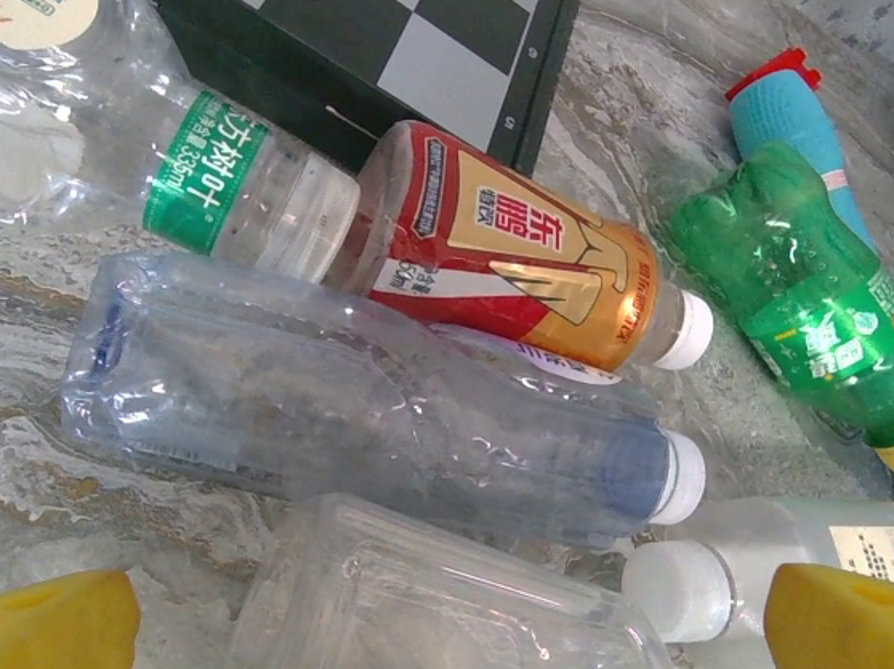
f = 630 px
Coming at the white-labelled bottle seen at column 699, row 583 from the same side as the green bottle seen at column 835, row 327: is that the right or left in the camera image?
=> right
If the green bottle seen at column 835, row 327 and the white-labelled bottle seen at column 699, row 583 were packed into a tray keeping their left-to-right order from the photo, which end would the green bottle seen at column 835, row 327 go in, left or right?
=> right
